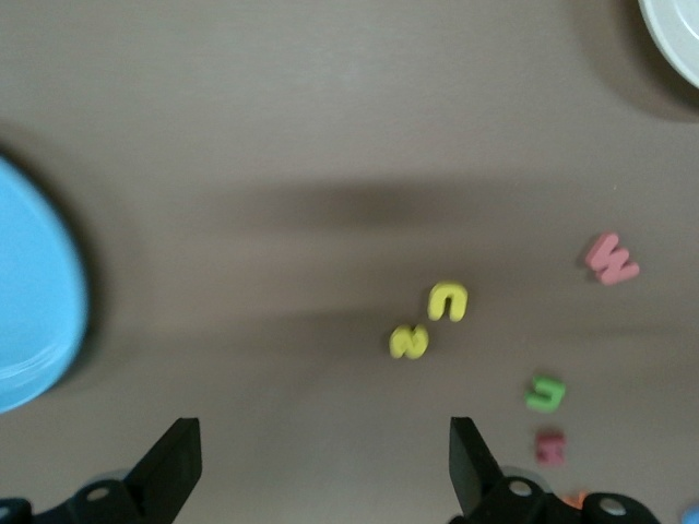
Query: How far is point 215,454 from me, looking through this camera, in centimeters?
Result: The depth is 32.7 cm.
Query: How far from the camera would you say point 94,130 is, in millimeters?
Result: Around 250 mm.
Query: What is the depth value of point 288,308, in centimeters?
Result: Its depth is about 28.9 cm.
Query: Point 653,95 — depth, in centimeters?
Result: Around 25.1 cm.
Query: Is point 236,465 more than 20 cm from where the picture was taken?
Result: Yes.
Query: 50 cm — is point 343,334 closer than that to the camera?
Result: Yes.
